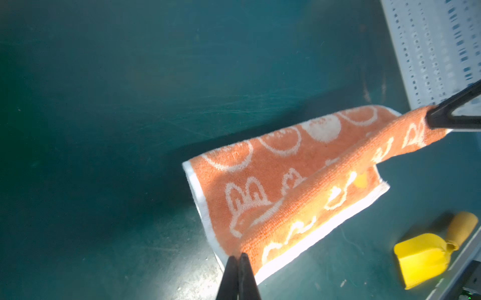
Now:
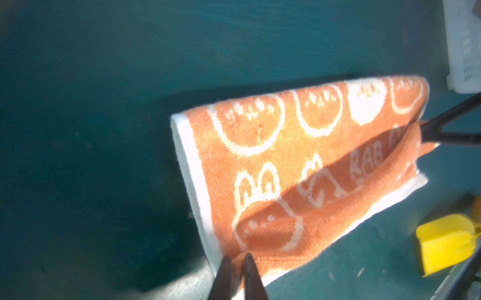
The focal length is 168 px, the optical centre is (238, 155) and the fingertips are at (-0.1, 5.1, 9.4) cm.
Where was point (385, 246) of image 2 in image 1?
[365, 261]
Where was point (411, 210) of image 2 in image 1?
[388, 229]
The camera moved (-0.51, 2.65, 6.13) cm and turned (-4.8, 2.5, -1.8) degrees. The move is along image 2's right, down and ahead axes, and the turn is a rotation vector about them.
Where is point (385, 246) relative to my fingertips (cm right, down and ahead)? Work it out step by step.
In image 1: (365, 261)
Lens distortion: small
With the camera's turn undone = (365, 261) rotated by (4.8, -2.5, 1.8) degrees = (345, 243)
Disparity in x = 345 - 385 = -40 px
Pixels from centre = 345 - 238 = 107 px
Depth = (focal length * move right - pixels from centre * move ahead) / disparity = (168 * (-0.51) - 107 * 6.13) / (-40) = (-85.68 - 655.91) / (-40) = -741.59 / (-40) = 18.5 cm
Right of the camera ~ 16.2 cm
Down from the camera ~ 9.2 cm
Offset = (right, down, depth) - fingertips = (16.2, 9.2, 18.5) - (-0.1, 5.1, 9.4) = (16.3, 4.1, 9.1) cm
Would closing now pinch that exact spot? no
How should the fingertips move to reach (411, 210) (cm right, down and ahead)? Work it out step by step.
In image 1: (388, 229)
Lens distortion: small
With the camera's turn undone = (388, 229) rotated by (4.8, -2.5, 1.8) degrees = (369, 215)
Disparity in x = 369 - 411 = -42 px
Pixels from centre = 369 - 238 = 131 px
Depth = (focal length * move right - pixels from centre * move ahead) / disparity = (168 * (-0.51) - 131 * 6.13) / (-42) = (-85.68 - 803.03) / (-42) = -888.71 / (-42) = 21.2 cm
Right of the camera ~ 21.9 cm
Down from the camera ~ 6.4 cm
Offset = (right, down, depth) - fingertips = (21.9, 6.4, 21.2) - (-0.1, 5.1, 9.4) = (22.0, 1.3, 11.8) cm
Would closing now pinch that exact spot? no
